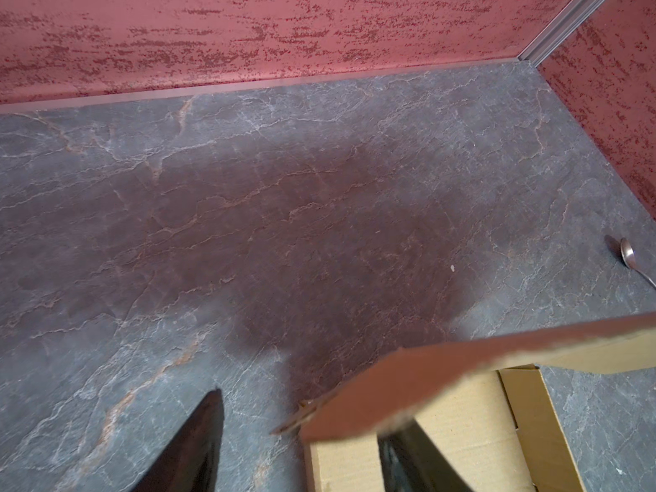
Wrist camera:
Input: Hey, which is nearer the camera, point [436, 165] or point [423, 341]?
Output: Point [423, 341] is in front.
Input: Out of point [305, 123] and point [499, 199], which is closer in?
Output: Closer: point [305, 123]
Input: Is the spoon at pixel [630, 258] in front of point [311, 57], as seen from the camera?
Output: no
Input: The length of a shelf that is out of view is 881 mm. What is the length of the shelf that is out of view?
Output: The length of the shelf is 881 mm.
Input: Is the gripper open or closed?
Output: The gripper is open.
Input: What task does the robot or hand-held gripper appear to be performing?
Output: Opening or closing a cardboard box
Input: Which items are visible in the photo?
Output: Cardboard box, spoon, gripper fingers, marbled countertop, red wall
